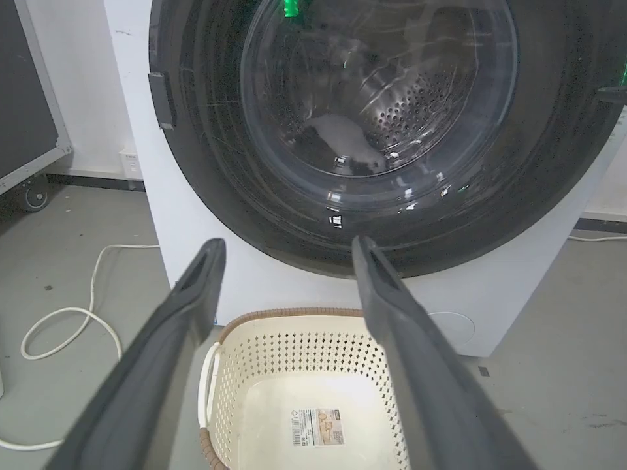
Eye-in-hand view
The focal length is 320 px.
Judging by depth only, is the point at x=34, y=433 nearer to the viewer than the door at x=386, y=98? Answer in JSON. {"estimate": false}
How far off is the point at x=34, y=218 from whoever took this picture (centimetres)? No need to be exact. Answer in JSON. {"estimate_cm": 97}
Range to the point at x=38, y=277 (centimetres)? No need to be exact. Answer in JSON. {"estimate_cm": 76}
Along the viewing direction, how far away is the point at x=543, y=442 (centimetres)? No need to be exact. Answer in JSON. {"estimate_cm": 53}
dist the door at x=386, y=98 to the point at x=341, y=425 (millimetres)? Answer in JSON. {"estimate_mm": 506}
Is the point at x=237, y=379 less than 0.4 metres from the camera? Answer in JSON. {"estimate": false}
